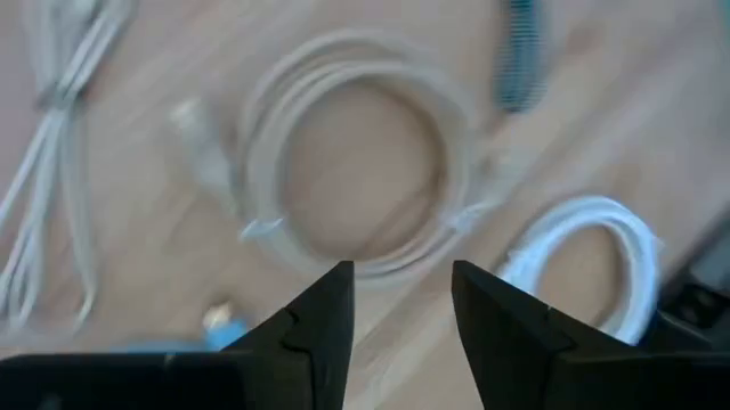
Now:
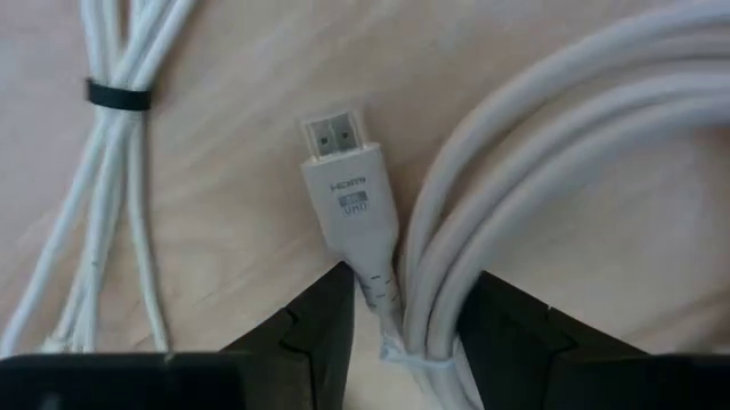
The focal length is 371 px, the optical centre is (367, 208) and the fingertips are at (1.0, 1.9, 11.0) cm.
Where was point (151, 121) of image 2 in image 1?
[86, 114]
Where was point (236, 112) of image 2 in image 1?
[142, 103]
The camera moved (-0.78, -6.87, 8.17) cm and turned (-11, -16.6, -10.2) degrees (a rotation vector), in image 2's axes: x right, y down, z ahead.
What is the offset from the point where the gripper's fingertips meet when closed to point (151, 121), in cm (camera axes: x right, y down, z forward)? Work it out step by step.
Match in image 1: (86, 114)
Lens distortion: small
With the camera's turn undone = (86, 114) rotated by (11, 16.6, 10.2) degrees = (238, 17)
Shift in y = 17 - 121 = -104 px
Pixels from centre = 17 - 208 = -191 px
Depth = (focal length · move down - pixels from centre · move ahead) / shift = (371 · (-6.87) - (-191) · 8.17) / (-104) = (-2548.77 - (-1560.47)) / (-104) = -988.3 / (-104) = 9.5 cm
Right of the camera = (x - centre x) · depth / focal length = (151 - 367) · 9.5 / 371 = -5.5 cm
Down from the camera = (y - centre y) · depth / focal length = (121 - 208) · 9.5 / 371 = -2.2 cm
From the fingertips = (right, down, depth) - fingertips = (-5.5, -2.2, 9.5) - (1.0, 1.9, 11.0) = (-6.5, -4.1, -1.5) cm
If I closed now, would that point be between the fingertips? no
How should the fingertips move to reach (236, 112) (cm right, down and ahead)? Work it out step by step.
Match in image 1: (142, 103)
Lens distortion: small
With the camera's turn undone = (142, 103) rotated by (11, 16.6, 10.2) degrees = (285, 10)
Shift in y = 10 - 112 = -102 px
Pixels from centre = 10 - 208 = -198 px
Depth = (focal length · move down - pixels from centre · move ahead) / shift = (371 · (-6.87) - (-198) · 8.17) / (-102) = (-2548.77 - (-1617.66)) / (-102) = -931.11 / (-102) = 9.1 cm
Right of the camera = (x - centre x) · depth / focal length = (236 - 367) · 9.1 / 371 = -3.2 cm
Down from the camera = (y - centre y) · depth / focal length = (112 - 208) · 9.1 / 371 = -2.4 cm
From the fingertips = (right, down, depth) - fingertips = (-3.2, -2.4, 9.1) - (1.0, 1.9, 11.0) = (-4.2, -4.3, -1.9) cm
If I closed now, would that point be between the fingertips? no
